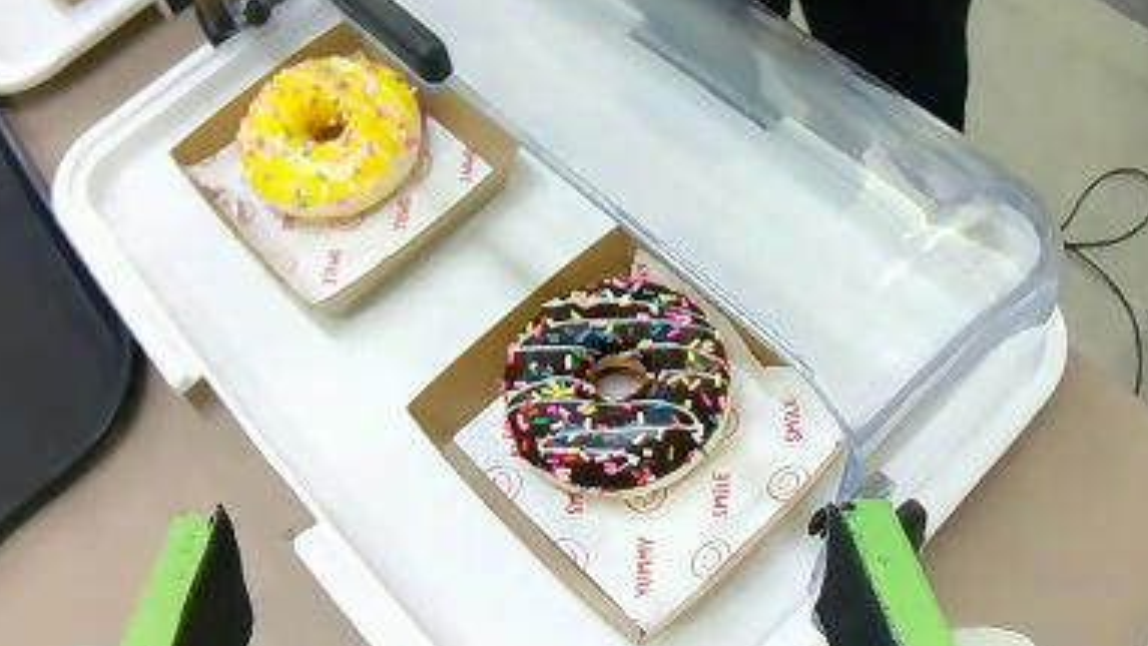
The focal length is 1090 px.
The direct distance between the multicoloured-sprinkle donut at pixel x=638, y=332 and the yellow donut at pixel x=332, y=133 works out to 199 millimetres.
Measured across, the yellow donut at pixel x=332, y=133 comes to 93 millimetres.
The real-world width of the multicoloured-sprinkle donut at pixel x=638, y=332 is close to 88 millimetres.
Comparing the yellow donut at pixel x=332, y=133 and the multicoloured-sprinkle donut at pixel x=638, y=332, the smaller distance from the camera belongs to the multicoloured-sprinkle donut.
